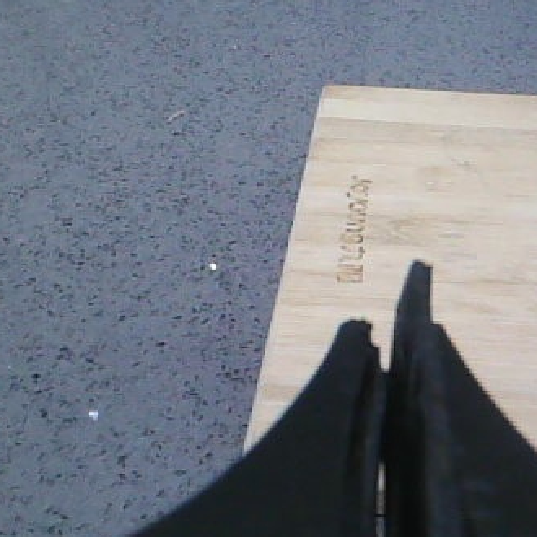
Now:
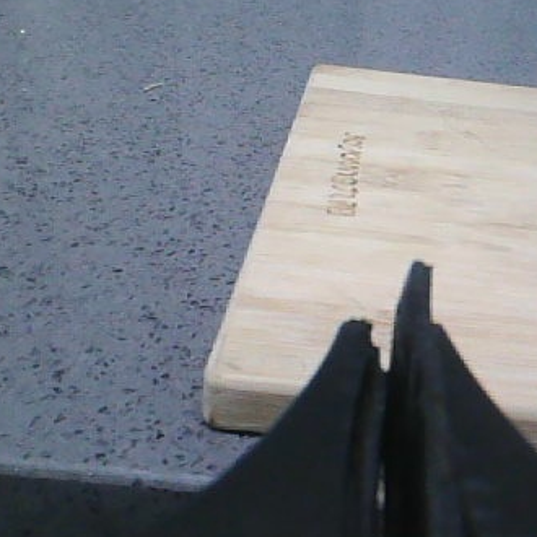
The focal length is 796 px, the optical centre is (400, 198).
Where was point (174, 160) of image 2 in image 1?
[201, 208]
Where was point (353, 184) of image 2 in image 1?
[360, 242]
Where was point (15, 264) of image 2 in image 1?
[74, 344]
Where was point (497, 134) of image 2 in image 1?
[493, 163]
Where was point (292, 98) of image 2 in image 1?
[304, 118]
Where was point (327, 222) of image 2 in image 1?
[337, 291]
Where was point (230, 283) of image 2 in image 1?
[257, 351]
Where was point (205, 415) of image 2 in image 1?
hidden
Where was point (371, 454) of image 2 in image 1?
on the gripper
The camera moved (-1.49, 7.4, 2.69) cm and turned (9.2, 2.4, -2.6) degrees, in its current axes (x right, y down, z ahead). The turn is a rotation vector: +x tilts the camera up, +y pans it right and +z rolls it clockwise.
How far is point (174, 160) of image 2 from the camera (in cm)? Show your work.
Same point in image 1: (201, 208)
Lens distortion: small
With the camera's turn undone = (201, 208) rotated by (-9.2, -2.4, 2.6) degrees = (159, 328)
Disparity in y = 328 - 160 = 168 px
Pixels from centre = 328 - 198 = 130 px
Depth = (focal length * move down - pixels from centre * move ahead) / disparity = (796 * 7.4 - 130 * 2.69) / 168 = (5890.4 - 349.7) / 168 = 5540.7 / 168 = 33.0 cm
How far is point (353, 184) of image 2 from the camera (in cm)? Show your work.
Same point in image 1: (360, 242)
Lens distortion: small
With the camera's turn undone = (360, 242) rotated by (-9.2, -2.4, 2.6) degrees = (320, 370)
Disparity in y = 370 - 184 = 186 px
Pixels from centre = 370 - 198 = 172 px
Depth = (focal length * move down - pixels from centre * move ahead) / disparity = (796 * 7.4 - 172 * 2.69) / 186 = (5890.4 - 462.68) / 186 = 5427.72 / 186 = 29.2 cm
